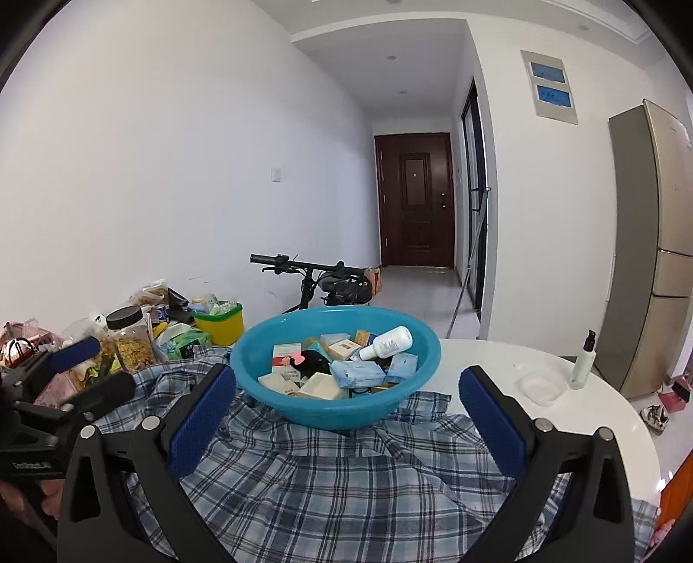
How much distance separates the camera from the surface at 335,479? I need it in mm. 274 mm
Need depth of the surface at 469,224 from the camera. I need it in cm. 290 cm
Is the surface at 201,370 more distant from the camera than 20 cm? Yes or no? Yes
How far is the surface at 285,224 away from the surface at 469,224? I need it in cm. 232 cm
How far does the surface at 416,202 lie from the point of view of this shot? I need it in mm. 3922 mm
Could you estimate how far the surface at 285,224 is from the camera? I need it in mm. 1572 mm
